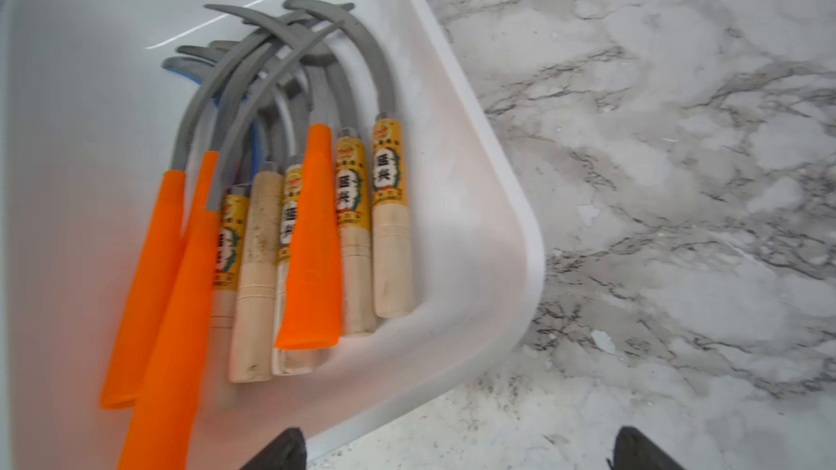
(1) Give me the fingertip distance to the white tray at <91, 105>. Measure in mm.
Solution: The fingertips are 335 millimetres from the white tray.
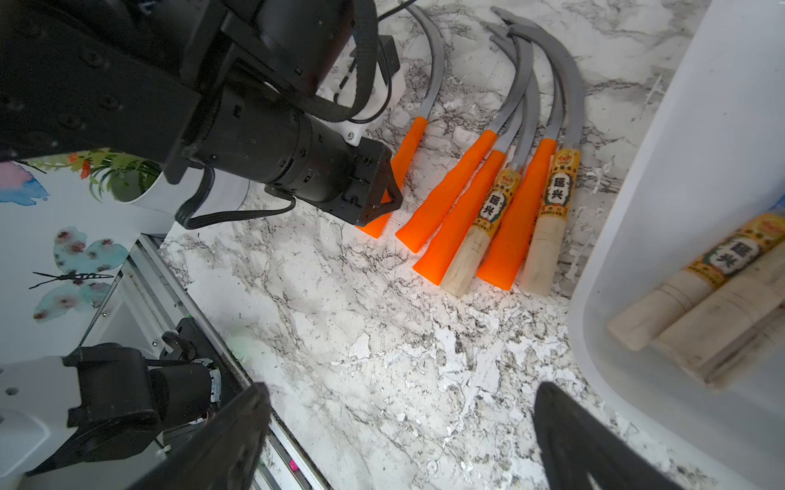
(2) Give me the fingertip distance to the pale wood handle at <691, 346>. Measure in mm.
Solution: The fingertips are 213 millimetres from the pale wood handle at <691, 346>.
